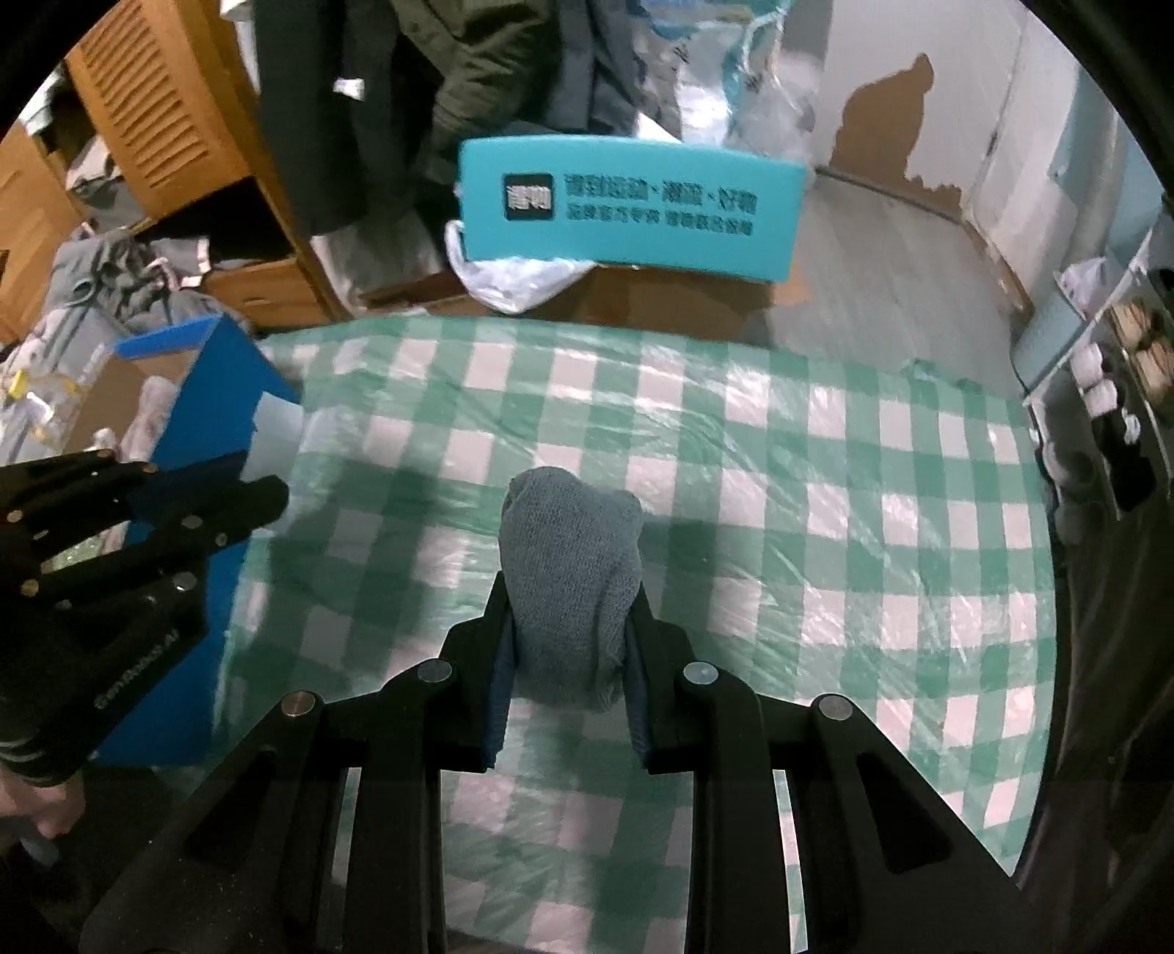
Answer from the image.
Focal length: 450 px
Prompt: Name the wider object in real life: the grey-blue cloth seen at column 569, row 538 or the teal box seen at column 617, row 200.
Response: the teal box

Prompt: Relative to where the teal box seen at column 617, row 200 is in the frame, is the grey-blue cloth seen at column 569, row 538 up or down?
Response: down

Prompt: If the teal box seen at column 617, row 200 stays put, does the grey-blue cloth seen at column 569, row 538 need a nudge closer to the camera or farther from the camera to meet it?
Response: farther

